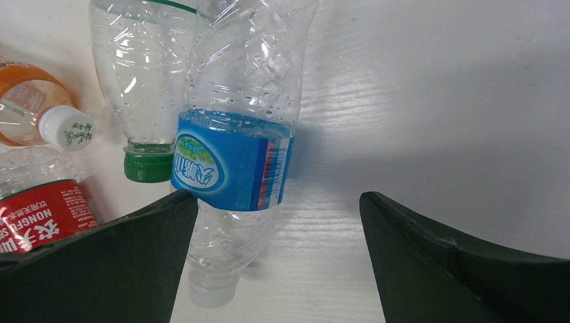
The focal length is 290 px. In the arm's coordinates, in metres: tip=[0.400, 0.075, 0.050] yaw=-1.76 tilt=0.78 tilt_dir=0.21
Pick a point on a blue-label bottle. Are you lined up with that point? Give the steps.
Blue-label bottle: at (232, 161)
Going straight down, the gripper lands at: (278, 196)
Offset right in the image: about -0.015 m
Offset up in the image: about 0.021 m
Image right, in the arm's axes = (cos(yaw), sin(yaw)) = (cos(-1.76), sin(-1.76)) = (-0.188, -0.982)
Image up, in the arm's axes = (-sin(yaw), cos(yaw)) = (0.982, -0.188)
Move = offset right * image right + offset up * image up = -0.015 * (-0.188, -0.982) + 0.021 * (0.982, -0.188) = (0.023, 0.011) m
Goal = tip + move = (0.400, 0.075) + (0.023, 0.011) = (0.423, 0.086) m
Distance to move = sqrt(0.023^2 + 0.011^2) = 0.025 m
Lined up (within 0.02 m)? 0.025 >= 0.02, so no
